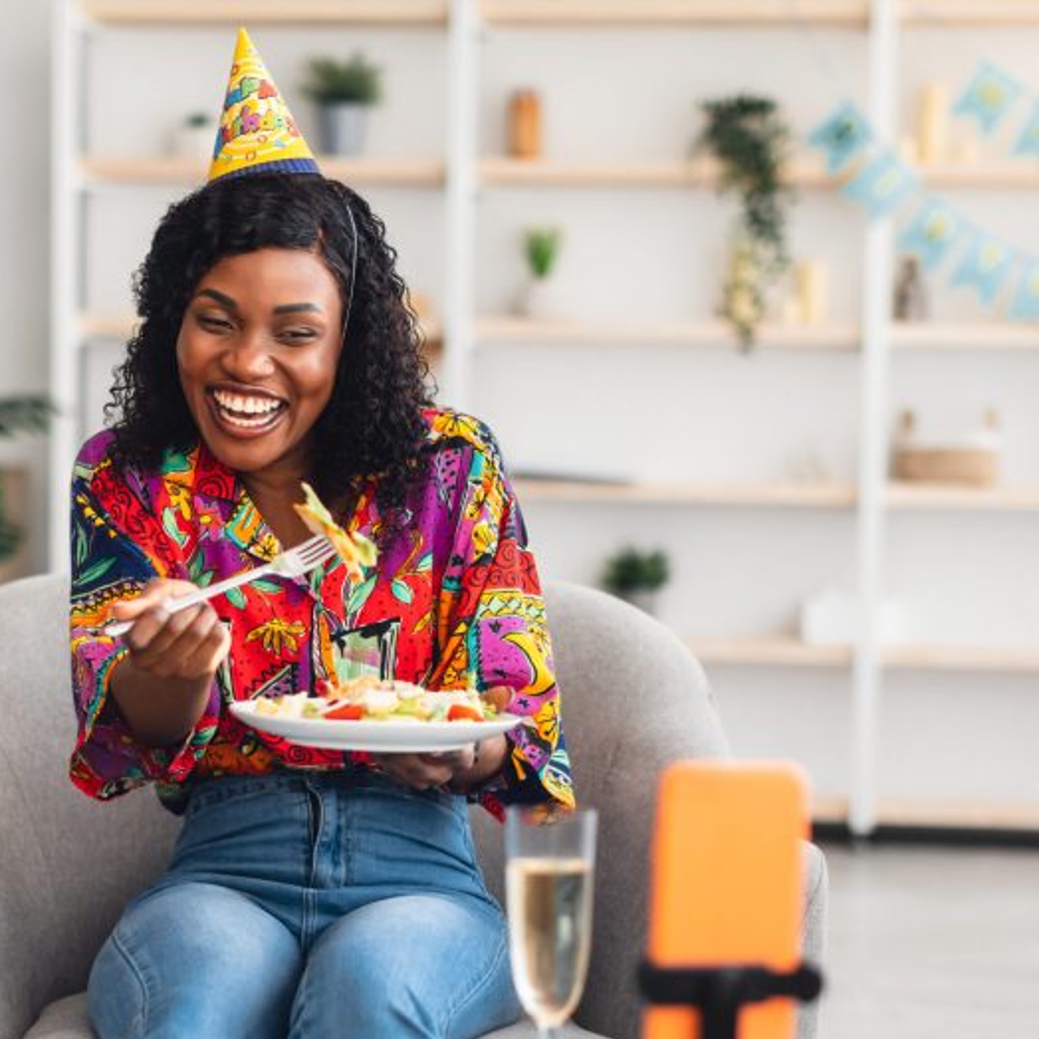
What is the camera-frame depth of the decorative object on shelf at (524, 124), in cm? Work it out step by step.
Edges: (524, 86), (524, 161)
Real span parallel to the image plane ≈ 19.9 cm
Span in the image = 161 − 86 = 75 px
Focal length ≈ 2030 px
Depth = focal length × real span ÷ span in the image = 2030 × 19.9 ÷ 75 = 538.6 cm
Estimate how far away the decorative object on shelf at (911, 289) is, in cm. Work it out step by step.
Edges: (911, 255), (911, 323)
Real span parallel to the image plane ≈ 17.8 cm
Span in the image = 323 − 255 = 68 px
Depth = focal length × real span ÷ span in the image = 2030 × 17.8 ÷ 68 = 531.4 cm
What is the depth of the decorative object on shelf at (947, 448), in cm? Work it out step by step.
Edges: (890, 448), (1001, 448)
Real span parallel to the image plane ≈ 28.5 cm
Span in the image = 1001 − 890 = 111 px
Depth = focal length × real span ÷ span in the image = 2030 × 28.5 ÷ 111 = 521.2 cm
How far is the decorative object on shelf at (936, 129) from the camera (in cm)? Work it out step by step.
Edges: (930, 82), (933, 166)
Real span parallel to the image plane ≈ 22.0 cm
Span in the image = √((933 − 930)² + (166 − 82)²) = 84 px
Depth = focal length × real span ÷ span in the image = 2030 × 22.0 ÷ 84 = 531.7 cm
